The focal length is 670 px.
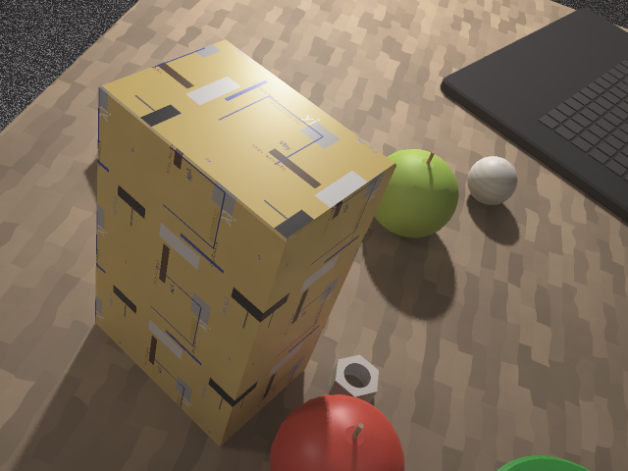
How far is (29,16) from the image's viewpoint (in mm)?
1595

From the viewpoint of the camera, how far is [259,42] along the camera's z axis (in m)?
0.638

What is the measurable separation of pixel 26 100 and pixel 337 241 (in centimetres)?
129.7

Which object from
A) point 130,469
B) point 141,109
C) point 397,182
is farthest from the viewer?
point 397,182

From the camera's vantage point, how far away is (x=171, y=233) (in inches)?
11.35

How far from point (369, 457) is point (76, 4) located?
1.648m

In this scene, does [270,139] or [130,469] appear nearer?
[270,139]

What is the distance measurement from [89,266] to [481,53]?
502 millimetres

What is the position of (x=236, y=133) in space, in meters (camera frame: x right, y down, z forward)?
(-0.031, -0.041, 0.272)

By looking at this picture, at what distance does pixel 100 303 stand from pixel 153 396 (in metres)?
0.060

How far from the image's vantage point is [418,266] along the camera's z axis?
489 mm

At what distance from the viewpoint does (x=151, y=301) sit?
0.331 metres

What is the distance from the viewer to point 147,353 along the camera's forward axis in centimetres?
36.4

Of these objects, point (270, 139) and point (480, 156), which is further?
point (480, 156)

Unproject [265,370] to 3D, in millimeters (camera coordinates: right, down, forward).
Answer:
(-24, 67, 332)

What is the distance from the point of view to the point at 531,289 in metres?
0.502

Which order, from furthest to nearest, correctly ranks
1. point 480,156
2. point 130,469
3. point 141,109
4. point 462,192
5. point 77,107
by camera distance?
point 480,156 → point 462,192 → point 77,107 → point 130,469 → point 141,109

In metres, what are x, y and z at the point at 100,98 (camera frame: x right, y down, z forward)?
(-0.088, -0.056, 0.275)

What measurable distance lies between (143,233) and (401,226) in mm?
221

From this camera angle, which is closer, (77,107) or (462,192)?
(77,107)

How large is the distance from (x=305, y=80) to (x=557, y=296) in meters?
0.291

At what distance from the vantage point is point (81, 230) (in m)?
0.436

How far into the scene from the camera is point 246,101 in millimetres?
288
